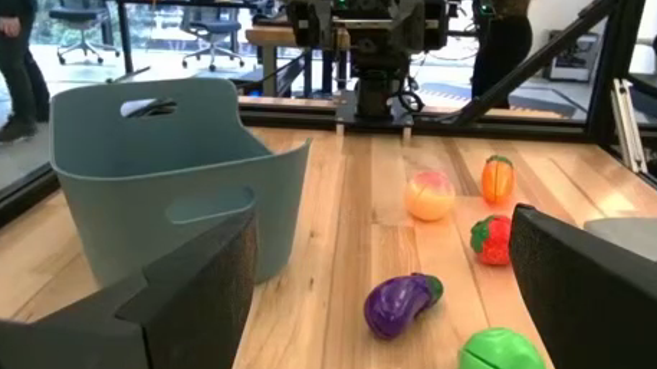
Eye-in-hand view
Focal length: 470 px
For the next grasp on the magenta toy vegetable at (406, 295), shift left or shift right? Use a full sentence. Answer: The magenta toy vegetable at (406, 295) is positioned to the gripper's right.
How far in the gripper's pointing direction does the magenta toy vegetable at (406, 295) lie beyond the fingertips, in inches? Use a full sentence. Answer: The axial distance from the jaws to the magenta toy vegetable at (406, 295) is 7.2 in.
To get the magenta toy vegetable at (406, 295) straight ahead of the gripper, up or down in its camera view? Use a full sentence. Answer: In this camera frame, the fingers aim at the magenta toy vegetable at (406, 295) once they move down.
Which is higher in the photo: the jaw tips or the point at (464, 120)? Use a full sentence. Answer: The point at (464, 120) is higher in the photo.
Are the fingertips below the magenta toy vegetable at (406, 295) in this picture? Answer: No.
